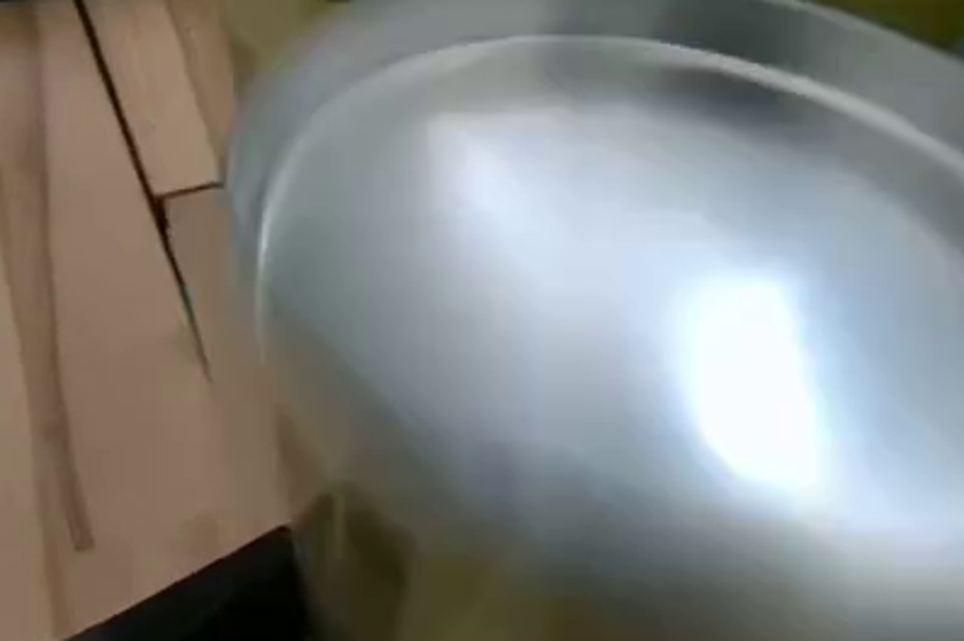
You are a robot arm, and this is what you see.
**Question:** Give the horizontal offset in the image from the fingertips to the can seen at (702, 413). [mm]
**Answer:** right 10

